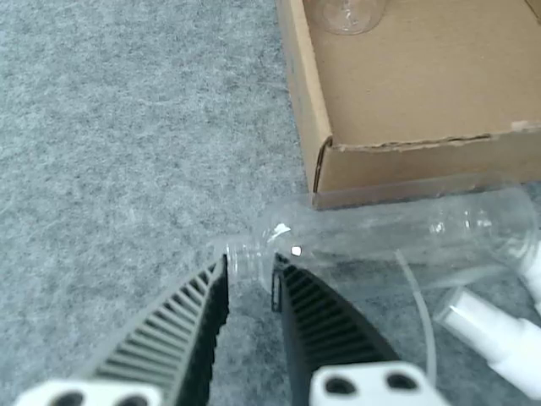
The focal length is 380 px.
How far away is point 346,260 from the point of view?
0.467 feet

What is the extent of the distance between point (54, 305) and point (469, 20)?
272mm

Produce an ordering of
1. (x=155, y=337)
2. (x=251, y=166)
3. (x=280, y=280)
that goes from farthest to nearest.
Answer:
(x=251, y=166), (x=280, y=280), (x=155, y=337)

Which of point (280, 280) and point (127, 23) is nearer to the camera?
point (280, 280)

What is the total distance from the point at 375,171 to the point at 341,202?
2.1 centimetres

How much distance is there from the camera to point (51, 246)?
186mm

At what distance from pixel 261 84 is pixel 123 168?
0.091 meters

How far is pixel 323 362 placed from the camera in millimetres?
83

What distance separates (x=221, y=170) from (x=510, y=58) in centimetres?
17.6

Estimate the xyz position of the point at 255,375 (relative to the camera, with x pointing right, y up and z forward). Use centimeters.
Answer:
(-0.5, -7.0, 16.1)

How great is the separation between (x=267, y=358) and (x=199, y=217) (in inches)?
2.86

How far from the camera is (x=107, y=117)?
0.216m

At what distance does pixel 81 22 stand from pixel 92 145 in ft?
0.321

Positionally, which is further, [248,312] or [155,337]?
[248,312]

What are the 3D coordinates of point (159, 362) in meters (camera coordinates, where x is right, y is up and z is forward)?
(-0.023, -0.033, 0.083)

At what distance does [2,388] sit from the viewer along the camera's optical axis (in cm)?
16.1

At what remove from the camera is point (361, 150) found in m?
0.134

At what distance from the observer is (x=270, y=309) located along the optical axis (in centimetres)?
17.0

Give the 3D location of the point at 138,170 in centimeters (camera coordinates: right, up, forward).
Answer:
(-6.8, 2.0, 20.1)

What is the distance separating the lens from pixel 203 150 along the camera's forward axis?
0.672 ft

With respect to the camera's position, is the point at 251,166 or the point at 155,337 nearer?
the point at 155,337

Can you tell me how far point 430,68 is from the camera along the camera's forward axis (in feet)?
0.713

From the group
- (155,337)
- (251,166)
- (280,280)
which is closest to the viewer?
(155,337)
